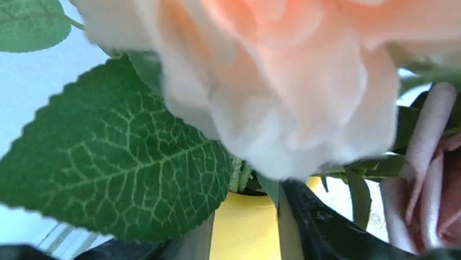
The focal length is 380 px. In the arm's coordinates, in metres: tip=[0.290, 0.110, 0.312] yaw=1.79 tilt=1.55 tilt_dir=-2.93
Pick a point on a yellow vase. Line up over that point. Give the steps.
Yellow vase: at (244, 251)
Going straight down, the gripper lands at: (223, 238)
Gap right in the picture ≈ 0.016 m
Gap up in the picture ≈ 0.006 m, after correcting for the viewing angle (in raw pixels, the point is below the landing spot)
Picture right, in the arm's axes = (cos(yaw), sin(yaw)) = (cos(1.79), sin(1.79)) = (-0.217, 0.976)
Picture up, in the arm's axes = (-sin(yaw), cos(yaw)) = (-0.976, -0.217)
Move = gap right × picture right + gap up × picture up = 0.016 × (-0.217, 0.976) + 0.006 × (-0.976, -0.217) = (-0.009, 0.014) m
Target = tip + move = (0.290, 0.110) + (-0.009, 0.014) = (0.281, 0.124) m
Distance to move = √((-0.009)² + 0.014²) = 0.017 m
Lined up already (within 0.02 m)? 0.017 < 0.02, so yes
